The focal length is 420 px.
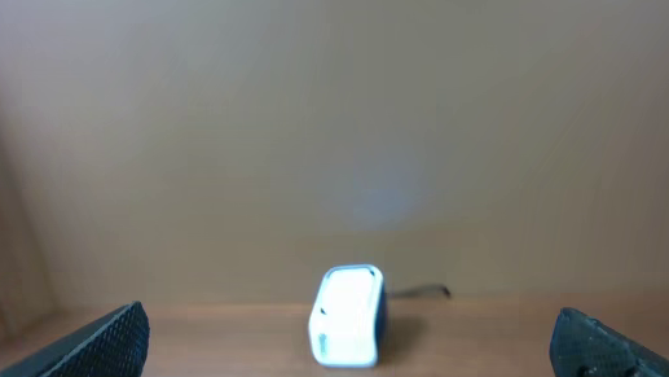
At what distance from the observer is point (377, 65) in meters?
0.60

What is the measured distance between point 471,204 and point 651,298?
0.25m

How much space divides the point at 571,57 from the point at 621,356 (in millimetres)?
536

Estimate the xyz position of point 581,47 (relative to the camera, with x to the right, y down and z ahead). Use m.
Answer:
(0.305, -0.174, 0.497)

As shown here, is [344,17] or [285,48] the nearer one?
[344,17]

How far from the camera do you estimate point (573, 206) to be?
1.820 feet

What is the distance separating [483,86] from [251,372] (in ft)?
1.65

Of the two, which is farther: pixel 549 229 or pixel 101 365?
pixel 549 229

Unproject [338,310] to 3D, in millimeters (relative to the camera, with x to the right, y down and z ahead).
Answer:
(6, 162, 566)

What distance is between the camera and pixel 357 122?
0.63 meters

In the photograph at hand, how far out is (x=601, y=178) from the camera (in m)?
0.53

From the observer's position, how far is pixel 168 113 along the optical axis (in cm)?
75.6

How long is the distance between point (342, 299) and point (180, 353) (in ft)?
0.99

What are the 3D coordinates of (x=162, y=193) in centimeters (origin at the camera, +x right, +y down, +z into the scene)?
(-32.9, 0.9, 81.5)

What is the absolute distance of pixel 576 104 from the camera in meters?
0.52

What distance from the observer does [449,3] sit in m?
0.54

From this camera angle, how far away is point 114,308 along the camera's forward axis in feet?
3.13

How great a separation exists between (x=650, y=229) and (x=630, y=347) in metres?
0.58

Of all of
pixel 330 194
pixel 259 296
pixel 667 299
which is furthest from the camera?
pixel 259 296

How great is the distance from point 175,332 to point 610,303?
0.69 meters

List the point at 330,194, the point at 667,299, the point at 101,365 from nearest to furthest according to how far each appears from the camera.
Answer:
1. the point at 101,365
2. the point at 667,299
3. the point at 330,194

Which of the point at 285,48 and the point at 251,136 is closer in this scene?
the point at 285,48

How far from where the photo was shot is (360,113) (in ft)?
2.06
